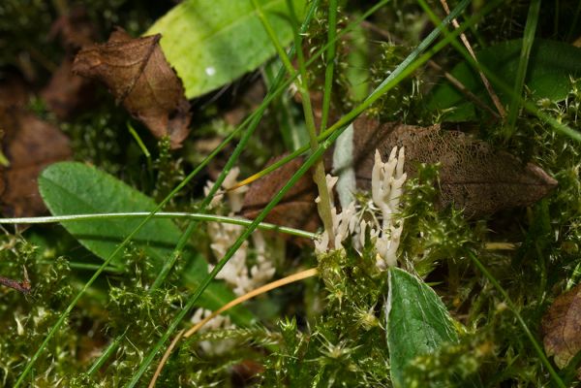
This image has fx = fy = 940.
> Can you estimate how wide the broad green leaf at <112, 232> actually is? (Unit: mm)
17 millimetres
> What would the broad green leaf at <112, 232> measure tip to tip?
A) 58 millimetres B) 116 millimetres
A) 58 millimetres
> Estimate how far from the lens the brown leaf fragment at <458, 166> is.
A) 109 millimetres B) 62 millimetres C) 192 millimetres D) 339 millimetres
C) 192 millimetres
